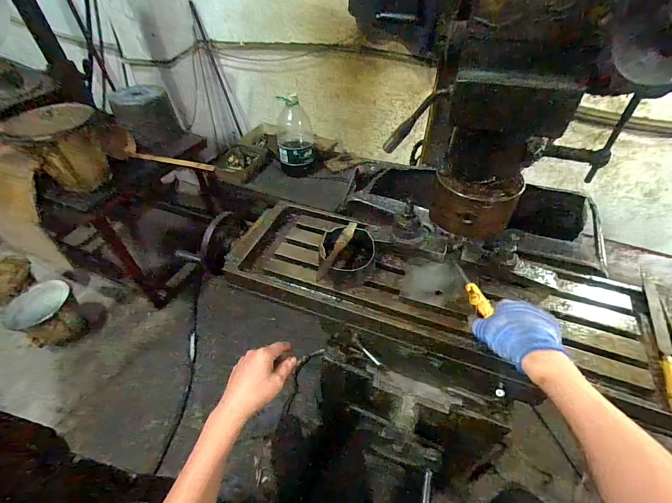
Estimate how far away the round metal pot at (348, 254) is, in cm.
60.3
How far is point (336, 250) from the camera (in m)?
0.58
